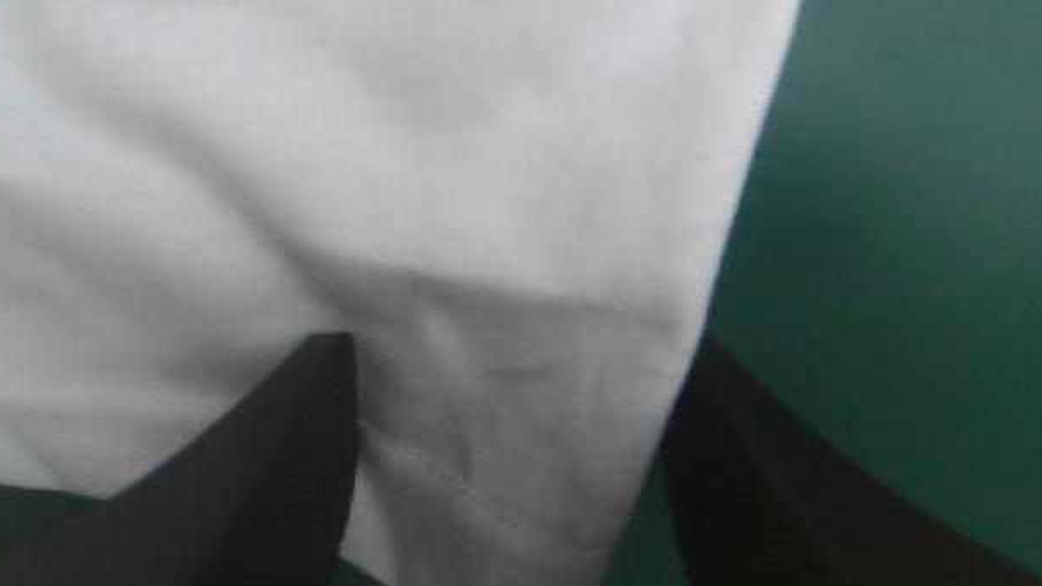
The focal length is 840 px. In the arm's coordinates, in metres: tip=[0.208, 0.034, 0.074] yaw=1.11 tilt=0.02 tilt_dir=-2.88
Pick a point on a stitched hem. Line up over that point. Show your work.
Stitched hem: pixel (489, 497)
Going straight down, the gripper lands at: (511, 396)
Gap right in the image ≈ -0.003 m
Gap up in the image ≈ -0.014 m
Image right, in the arm's axes = (cos(yaw), sin(yaw)) = (cos(1.11), sin(1.11)) = (0.445, 0.896)
Image up, in the arm's axes = (-sin(yaw), cos(yaw)) = (-0.896, 0.445)
Move = gap right * image right + gap up * image up = -0.003 * (0.445, 0.896) + (-0.014) * (-0.896, 0.445) = (0.011, -0.009) m
Target = tip + move = (0.208, 0.034) + (0.011, -0.009) = (0.219, 0.025) m
Distance to move = sqrt(0.011^2 + (-0.009)^2) = 0.014 m
Lined up before moving (within 0.02 m)? 0.014 < 0.02, so yes
